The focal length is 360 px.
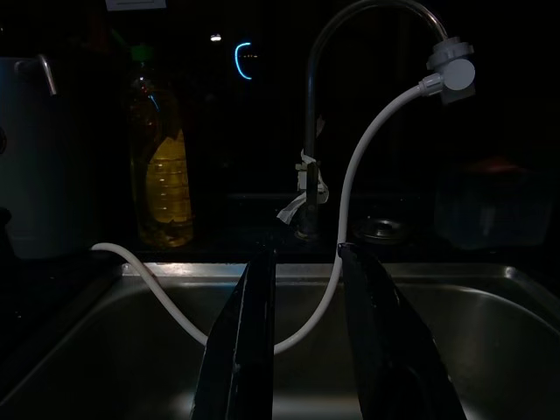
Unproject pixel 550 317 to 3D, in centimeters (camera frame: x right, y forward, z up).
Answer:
(29.1, 37.7, -13.0)

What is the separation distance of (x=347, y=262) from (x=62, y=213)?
45.8 cm

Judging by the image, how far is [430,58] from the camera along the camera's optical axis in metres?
0.371

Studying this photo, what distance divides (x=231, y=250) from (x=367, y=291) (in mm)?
427

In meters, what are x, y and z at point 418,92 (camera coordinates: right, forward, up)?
(0.140, 0.357, 0.106)

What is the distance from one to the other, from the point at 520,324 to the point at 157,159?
48.4 centimetres

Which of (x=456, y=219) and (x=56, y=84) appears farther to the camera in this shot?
(x=456, y=219)

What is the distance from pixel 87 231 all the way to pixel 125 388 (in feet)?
0.685

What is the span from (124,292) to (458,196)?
0.454 metres

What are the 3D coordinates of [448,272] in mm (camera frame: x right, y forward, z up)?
(223, 465, -99)

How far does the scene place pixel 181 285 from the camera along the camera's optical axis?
46.5cm

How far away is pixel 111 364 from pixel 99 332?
0.150 ft

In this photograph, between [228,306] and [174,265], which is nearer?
[228,306]

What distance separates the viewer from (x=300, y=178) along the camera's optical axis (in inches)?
19.22

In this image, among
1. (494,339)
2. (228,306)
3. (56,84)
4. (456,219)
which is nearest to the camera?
(228,306)

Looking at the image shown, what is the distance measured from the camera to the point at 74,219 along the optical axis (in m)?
0.462

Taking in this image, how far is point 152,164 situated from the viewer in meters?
0.480

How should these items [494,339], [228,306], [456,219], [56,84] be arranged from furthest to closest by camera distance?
[456,219] → [494,339] → [56,84] → [228,306]

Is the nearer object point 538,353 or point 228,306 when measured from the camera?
point 228,306

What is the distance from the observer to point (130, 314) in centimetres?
44.0

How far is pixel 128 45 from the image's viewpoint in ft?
1.434

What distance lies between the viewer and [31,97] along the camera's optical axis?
1.322ft

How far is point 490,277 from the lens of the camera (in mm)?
458
